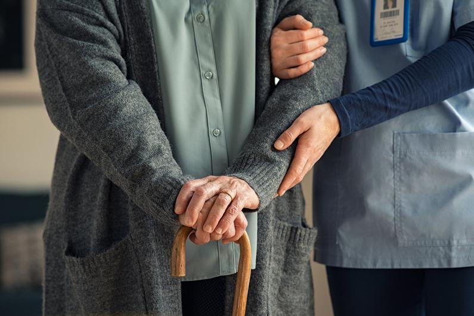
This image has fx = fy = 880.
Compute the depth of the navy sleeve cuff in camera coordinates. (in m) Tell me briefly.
Maybe 1.72 m.

